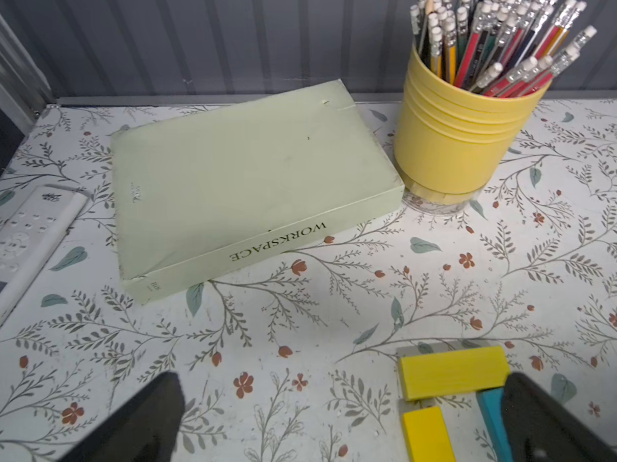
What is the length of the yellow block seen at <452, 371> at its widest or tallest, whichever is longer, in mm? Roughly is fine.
92
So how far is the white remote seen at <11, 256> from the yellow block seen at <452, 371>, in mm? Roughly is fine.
403
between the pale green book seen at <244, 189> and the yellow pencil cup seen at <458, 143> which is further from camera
pale green book
